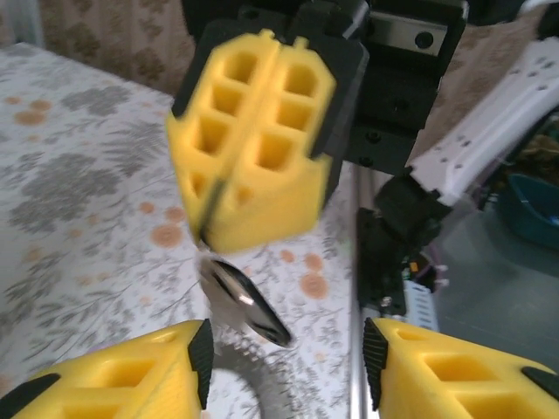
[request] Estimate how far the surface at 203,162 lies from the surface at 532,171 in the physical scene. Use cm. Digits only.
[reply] 132.8
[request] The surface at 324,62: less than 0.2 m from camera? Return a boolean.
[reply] true
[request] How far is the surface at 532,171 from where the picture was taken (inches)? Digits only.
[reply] 43.7
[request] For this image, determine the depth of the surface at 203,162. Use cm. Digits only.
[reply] 9.5
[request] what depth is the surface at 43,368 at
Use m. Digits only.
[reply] 0.295
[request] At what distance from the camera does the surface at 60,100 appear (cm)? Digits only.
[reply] 57.0
